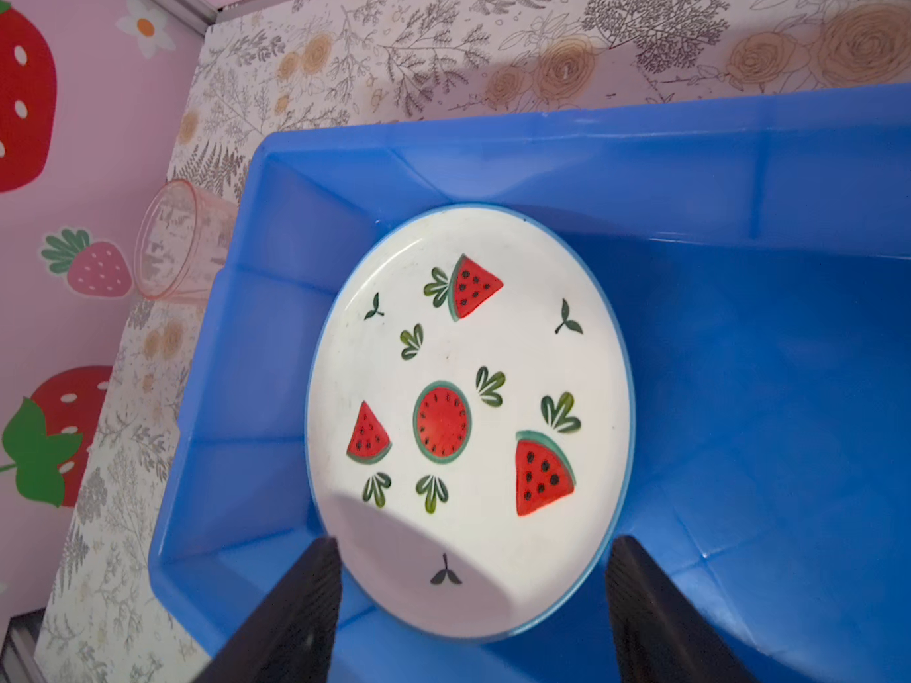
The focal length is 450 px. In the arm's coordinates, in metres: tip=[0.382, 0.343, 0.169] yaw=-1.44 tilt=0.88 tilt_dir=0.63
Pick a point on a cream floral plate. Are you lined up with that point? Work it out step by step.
Cream floral plate: pixel (474, 399)
Spot straight below the gripper: (599, 507)
Offset right in the image ≈ -0.064 m
Offset up in the image ≈ 0.045 m
Image right, in the arm's axes = (cos(yaw), sin(yaw)) = (cos(-1.44), sin(-1.44)) = (0.130, -0.991)
Image up, in the arm's axes = (-sin(yaw), cos(yaw)) = (0.991, 0.130)
Move = offset right × image right + offset up × image up = -0.064 × (0.130, -0.991) + 0.045 × (0.991, 0.130) = (0.036, 0.069) m
Target = tip + move = (0.382, 0.343) + (0.036, 0.069) = (0.418, 0.412) m
Length of the move = √(0.036² + 0.069²) = 0.078 m
Lined up (within 0.02 m)? 0.078 ≥ 0.02, so no
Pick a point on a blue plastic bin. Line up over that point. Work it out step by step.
Blue plastic bin: pixel (849, 256)
Spot straight below the gripper: (599, 507)
Offset right in the image ≈ 0.103 m
Offset up in the image ≈ 0.094 m
Image right, in the arm's axes = (cos(yaw), sin(yaw)) = (cos(-1.44), sin(-1.44)) = (0.130, -0.991)
Image up, in the arm's axes = (-sin(yaw), cos(yaw)) = (0.991, 0.130)
Move = offset right × image right + offset up × image up = 0.103 × (0.130, -0.991) + 0.094 × (0.991, 0.130) = (0.107, -0.090) m
Target = tip + move = (0.382, 0.343) + (0.107, -0.090) = (0.489, 0.253) m
Length of the move = √(0.107² + (-0.090)²) = 0.140 m
Lined up to begin with (within 0.02 m)? 0.140 ≥ 0.02, so no
